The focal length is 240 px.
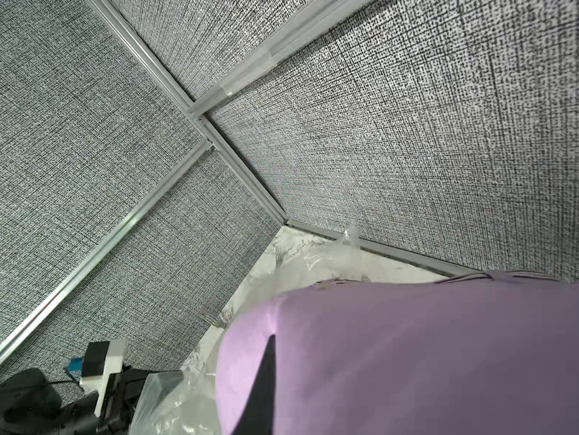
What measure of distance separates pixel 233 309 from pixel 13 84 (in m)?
0.754

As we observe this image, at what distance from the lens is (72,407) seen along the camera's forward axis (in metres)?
0.366

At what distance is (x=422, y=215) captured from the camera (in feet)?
1.396

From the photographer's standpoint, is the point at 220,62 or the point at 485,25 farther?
the point at 220,62

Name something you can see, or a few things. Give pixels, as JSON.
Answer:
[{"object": "lilac trousers", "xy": [440, 357]}]

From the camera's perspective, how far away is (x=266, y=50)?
35.2 centimetres

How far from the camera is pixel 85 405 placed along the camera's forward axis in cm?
36.3

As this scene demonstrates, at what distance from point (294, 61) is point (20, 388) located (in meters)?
0.565

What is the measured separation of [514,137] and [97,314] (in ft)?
3.159

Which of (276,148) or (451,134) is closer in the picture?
(451,134)

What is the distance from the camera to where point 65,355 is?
67.2 cm

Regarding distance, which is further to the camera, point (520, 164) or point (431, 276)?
point (431, 276)

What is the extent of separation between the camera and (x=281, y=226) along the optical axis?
988mm

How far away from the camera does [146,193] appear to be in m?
0.721

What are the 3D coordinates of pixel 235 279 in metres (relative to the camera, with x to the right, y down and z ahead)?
(-0.205, 0.216, 0.922)

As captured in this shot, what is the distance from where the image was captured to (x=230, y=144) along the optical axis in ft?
2.662

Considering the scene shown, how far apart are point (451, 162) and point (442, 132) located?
0.044 metres

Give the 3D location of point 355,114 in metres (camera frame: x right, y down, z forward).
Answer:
(0.102, -0.148, 0.370)
